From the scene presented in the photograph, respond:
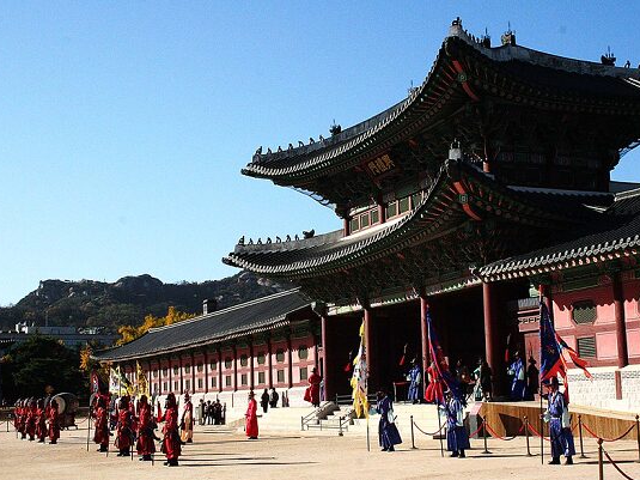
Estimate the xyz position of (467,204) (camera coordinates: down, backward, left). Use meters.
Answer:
(-1.02, -25.55, -4.17)

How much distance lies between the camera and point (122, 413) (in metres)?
25.2

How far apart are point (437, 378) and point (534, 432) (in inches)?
158

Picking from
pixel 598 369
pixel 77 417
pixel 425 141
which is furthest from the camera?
pixel 77 417

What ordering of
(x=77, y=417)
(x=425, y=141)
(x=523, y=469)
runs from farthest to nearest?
(x=77, y=417)
(x=425, y=141)
(x=523, y=469)

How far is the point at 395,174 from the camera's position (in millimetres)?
34577

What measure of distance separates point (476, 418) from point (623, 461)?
843 centimetres

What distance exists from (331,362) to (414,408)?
9359 mm

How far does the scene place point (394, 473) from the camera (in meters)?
17.0

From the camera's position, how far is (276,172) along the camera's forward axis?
128 feet

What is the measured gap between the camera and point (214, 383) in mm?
52319

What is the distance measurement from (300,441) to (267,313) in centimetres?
1878

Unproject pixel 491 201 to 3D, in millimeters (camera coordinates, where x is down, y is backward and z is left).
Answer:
(-1077, -25362, -4812)

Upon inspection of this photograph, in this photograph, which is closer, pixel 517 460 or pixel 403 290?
pixel 517 460

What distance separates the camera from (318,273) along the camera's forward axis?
35.5 meters

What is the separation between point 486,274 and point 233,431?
18656mm

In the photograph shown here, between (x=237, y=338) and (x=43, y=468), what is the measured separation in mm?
25159

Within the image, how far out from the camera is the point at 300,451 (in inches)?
954

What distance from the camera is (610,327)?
23674 millimetres

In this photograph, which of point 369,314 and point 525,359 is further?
point 369,314

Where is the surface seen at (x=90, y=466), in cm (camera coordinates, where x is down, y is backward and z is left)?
(559, -2233, 567)

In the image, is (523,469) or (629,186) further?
(629,186)

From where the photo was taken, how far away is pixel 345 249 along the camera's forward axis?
33.4 m
